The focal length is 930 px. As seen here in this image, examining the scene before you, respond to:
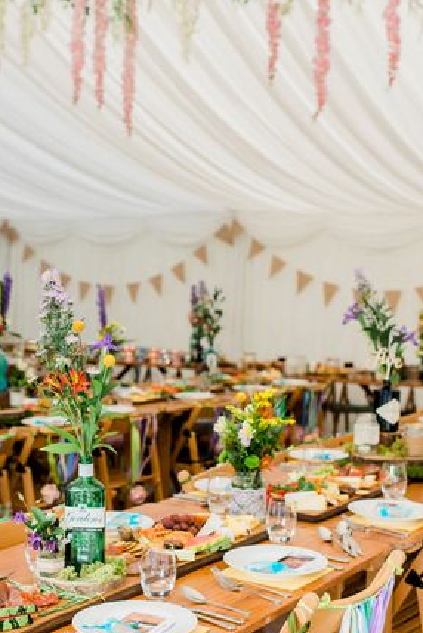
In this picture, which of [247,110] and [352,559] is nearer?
[352,559]

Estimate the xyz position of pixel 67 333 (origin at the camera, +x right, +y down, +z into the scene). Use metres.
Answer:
(-0.36, 0.04, 2.33)

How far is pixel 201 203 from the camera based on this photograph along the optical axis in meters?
10.1

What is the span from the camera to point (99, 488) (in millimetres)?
2351

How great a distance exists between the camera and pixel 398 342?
3.97 meters

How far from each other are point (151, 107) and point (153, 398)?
7.58 feet

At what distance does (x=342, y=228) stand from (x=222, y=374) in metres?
2.95

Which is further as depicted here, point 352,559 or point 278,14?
point 278,14

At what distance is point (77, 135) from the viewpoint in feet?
26.6

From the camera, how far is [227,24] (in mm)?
5791

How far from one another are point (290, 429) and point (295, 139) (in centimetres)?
229

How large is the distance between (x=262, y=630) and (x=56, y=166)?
6.80m

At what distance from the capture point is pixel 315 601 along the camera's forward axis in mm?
1976

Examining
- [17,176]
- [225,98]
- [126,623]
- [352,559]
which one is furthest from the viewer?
[17,176]

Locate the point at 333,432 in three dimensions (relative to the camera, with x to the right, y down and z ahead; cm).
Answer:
(117, 111, 897)

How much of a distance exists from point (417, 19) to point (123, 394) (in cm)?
299

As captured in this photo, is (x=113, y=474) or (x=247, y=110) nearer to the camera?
(x=113, y=474)

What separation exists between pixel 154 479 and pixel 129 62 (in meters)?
2.56

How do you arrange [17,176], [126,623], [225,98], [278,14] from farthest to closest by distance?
1. [17,176]
2. [225,98]
3. [278,14]
4. [126,623]

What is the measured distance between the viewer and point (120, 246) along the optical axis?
11.5 metres

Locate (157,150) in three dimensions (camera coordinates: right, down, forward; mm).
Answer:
(-471, -1438, 8151)

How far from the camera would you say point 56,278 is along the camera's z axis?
2.31 m

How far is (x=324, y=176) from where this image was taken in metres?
7.96
